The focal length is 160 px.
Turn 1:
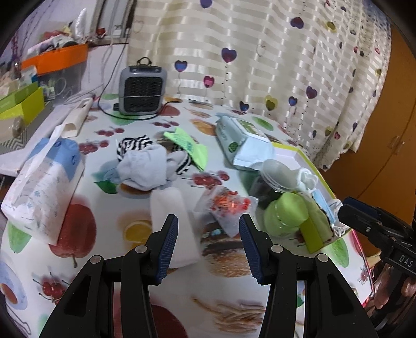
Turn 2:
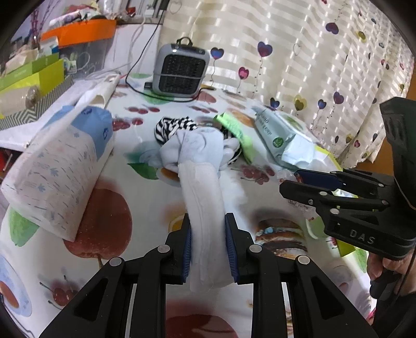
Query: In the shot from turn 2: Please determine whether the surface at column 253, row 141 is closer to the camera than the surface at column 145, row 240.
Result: no
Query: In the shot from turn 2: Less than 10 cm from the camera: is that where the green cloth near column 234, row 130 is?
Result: no
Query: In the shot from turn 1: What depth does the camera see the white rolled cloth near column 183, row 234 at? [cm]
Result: about 17.5 cm
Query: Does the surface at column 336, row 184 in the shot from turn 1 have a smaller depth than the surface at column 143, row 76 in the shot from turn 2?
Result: no
